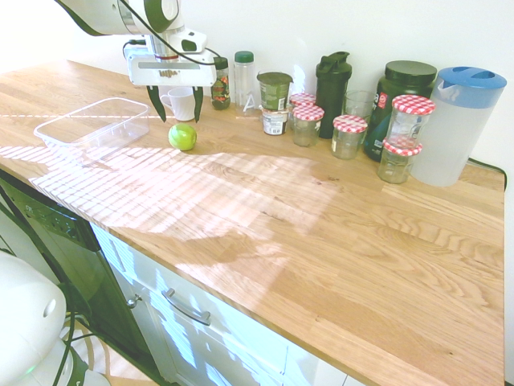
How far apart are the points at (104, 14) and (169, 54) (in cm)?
15.4
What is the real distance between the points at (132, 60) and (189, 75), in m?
0.129
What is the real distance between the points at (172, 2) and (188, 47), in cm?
9.7
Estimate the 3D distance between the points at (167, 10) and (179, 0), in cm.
9.7
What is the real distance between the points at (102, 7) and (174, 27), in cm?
14.5
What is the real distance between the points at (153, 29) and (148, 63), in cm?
15.6
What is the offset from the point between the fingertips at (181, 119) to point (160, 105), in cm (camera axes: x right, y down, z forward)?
-4.4, -2.6, -3.1
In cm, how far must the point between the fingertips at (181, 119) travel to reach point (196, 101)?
7.3
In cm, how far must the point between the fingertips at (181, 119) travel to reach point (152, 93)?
9.1
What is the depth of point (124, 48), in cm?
70.3
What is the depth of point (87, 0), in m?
0.531
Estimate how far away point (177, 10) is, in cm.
59.6
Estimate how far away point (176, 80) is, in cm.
72.2
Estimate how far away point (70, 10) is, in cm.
53.4
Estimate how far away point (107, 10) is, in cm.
53.8
